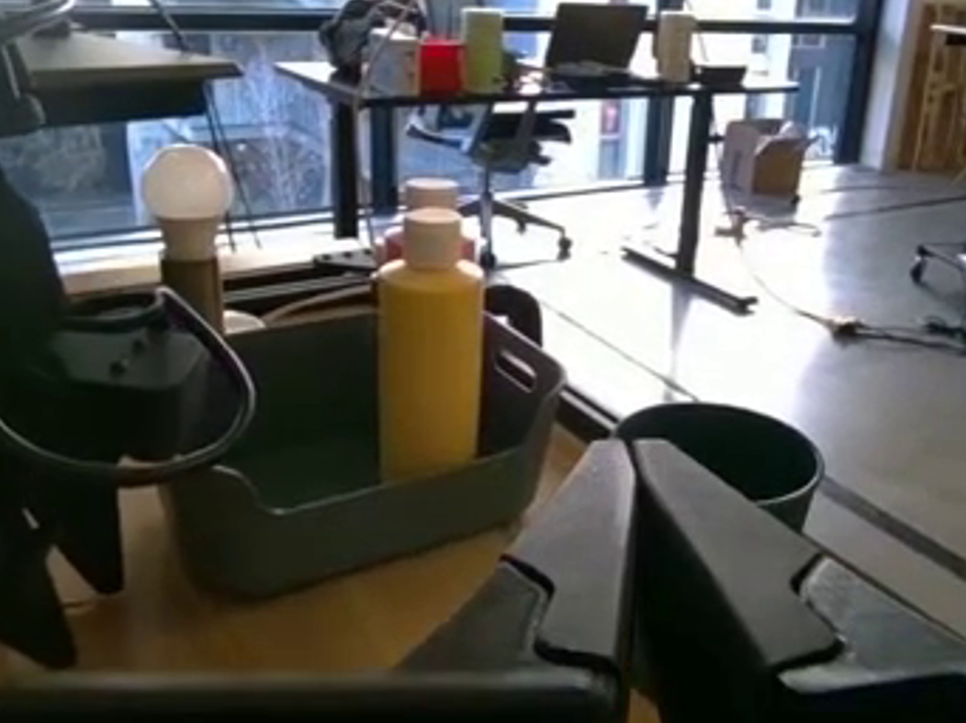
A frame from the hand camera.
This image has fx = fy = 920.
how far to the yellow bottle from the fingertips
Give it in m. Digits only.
0.319
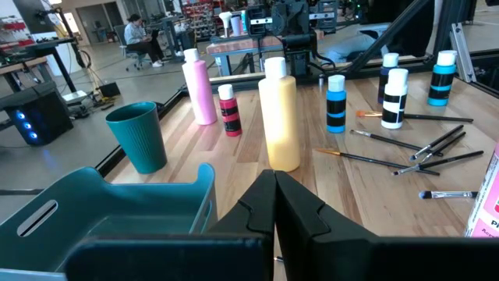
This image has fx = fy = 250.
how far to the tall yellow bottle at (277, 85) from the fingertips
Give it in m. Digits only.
0.233
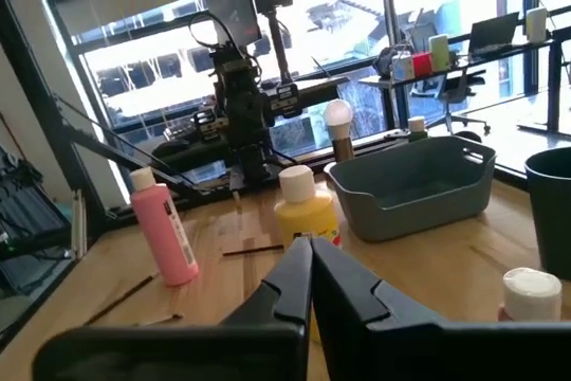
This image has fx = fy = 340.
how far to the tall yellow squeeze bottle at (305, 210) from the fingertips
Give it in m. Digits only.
0.159
